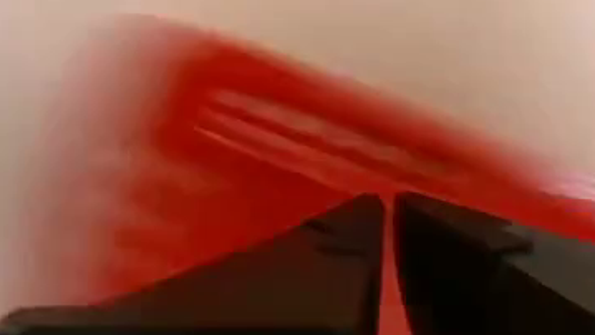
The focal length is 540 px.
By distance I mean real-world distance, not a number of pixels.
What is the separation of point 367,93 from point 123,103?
0.063m

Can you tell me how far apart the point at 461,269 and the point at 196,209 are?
0.287 ft

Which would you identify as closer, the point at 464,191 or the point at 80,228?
the point at 80,228

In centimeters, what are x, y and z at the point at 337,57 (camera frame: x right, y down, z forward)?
(1.1, -3.0, 14.2)

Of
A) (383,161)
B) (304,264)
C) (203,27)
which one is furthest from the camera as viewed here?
(383,161)

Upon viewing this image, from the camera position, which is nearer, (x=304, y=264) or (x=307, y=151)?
(x=304, y=264)

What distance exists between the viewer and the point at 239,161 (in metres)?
0.143

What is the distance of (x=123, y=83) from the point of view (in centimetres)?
13.1

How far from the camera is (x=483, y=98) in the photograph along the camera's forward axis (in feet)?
0.509

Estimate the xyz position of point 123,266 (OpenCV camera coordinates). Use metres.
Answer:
(-0.044, 0.025, 0.141)

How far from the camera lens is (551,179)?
0.167m

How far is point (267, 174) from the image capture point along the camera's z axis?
0.145 m

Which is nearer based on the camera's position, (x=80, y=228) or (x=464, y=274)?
(x=464, y=274)

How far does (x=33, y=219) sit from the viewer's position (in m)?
0.132

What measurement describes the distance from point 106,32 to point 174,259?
0.060 metres

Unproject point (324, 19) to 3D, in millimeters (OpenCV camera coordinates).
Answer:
(7, -39, 138)

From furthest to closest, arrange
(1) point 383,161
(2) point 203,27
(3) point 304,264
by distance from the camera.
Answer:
(1) point 383,161 > (2) point 203,27 > (3) point 304,264

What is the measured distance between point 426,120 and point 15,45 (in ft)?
0.347

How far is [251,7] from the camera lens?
133 mm

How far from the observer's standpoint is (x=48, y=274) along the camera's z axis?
0.137 m

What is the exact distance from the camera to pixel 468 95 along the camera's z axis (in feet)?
0.504

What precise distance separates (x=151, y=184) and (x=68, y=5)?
0.047 metres
